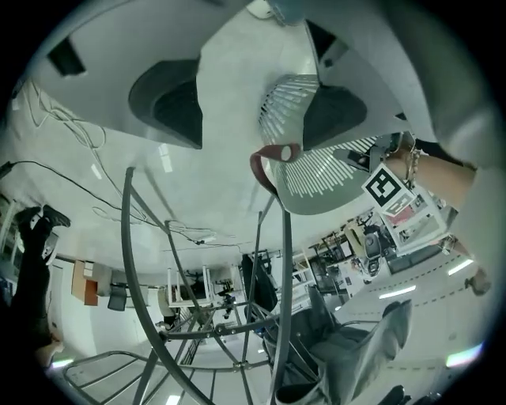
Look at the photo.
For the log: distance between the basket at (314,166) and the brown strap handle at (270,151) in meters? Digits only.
0.313
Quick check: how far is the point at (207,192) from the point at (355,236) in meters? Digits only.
3.142
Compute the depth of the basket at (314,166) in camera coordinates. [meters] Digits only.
0.399
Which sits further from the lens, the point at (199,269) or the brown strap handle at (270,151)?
point at (199,269)
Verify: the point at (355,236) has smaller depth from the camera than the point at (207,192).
no
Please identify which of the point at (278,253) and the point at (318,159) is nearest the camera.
point at (318,159)
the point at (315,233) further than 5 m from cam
no
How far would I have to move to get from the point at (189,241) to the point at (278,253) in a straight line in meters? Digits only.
2.058
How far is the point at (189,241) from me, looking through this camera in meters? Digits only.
1.041
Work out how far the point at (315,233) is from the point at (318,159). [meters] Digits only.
2.085
